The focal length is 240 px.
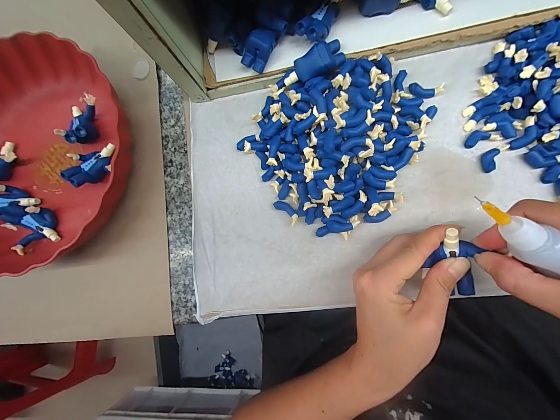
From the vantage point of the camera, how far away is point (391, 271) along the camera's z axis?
0.167 m

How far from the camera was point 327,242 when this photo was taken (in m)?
0.231

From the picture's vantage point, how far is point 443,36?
0.217 m

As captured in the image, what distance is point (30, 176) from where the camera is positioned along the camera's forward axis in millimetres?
278

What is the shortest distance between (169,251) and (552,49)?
0.385m

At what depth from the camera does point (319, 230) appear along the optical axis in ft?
0.747

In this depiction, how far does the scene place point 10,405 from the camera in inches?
30.64

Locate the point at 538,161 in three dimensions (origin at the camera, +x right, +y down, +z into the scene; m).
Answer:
(0.222, -0.041, 0.206)

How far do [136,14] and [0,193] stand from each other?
10.94 inches

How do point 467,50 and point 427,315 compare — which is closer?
point 427,315

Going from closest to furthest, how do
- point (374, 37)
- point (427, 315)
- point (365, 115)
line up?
point (427, 315), point (365, 115), point (374, 37)

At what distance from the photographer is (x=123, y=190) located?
248 millimetres

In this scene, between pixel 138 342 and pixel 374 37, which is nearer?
pixel 374 37

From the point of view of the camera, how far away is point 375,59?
22.5 cm

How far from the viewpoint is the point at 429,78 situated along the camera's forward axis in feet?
0.759

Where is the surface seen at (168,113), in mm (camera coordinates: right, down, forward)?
(-125, -108, 269)

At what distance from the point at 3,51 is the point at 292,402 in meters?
0.462

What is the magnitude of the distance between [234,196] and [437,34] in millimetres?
240

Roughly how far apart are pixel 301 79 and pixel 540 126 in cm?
20.9

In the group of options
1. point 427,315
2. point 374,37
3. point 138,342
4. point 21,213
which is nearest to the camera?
point 427,315

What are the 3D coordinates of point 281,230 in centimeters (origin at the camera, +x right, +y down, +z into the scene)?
(0.2, 2.0, 24.0)

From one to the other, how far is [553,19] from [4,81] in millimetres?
548

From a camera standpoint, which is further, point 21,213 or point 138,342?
point 138,342
